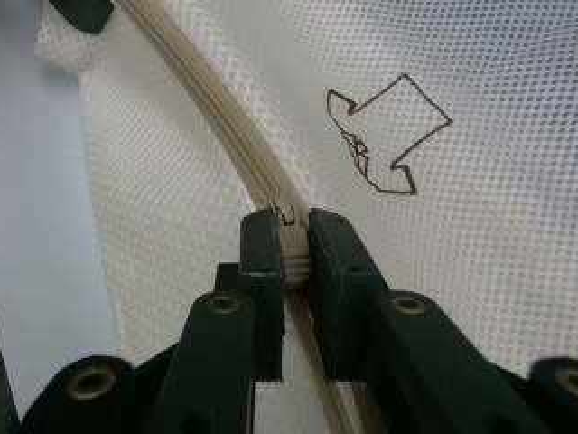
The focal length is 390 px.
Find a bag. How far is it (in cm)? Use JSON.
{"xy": [432, 118], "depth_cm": 19.0}
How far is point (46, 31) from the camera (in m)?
0.205
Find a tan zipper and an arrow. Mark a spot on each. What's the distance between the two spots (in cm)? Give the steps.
Tan zipper: at (273, 190), depth ~ 9.9 cm
Arrow: at (344, 113), depth ~ 19.8 cm
Gap across the image ~ 6.1 cm
Depth gap = 19.8 - 9.9 = 9.9 cm
Straight-line distance = sqrt(gap across the image**2 + depth gap**2) = sqrt(6.1**2 + 9.9**2) = 11.6 cm
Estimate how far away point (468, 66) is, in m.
0.195
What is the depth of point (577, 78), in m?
0.178
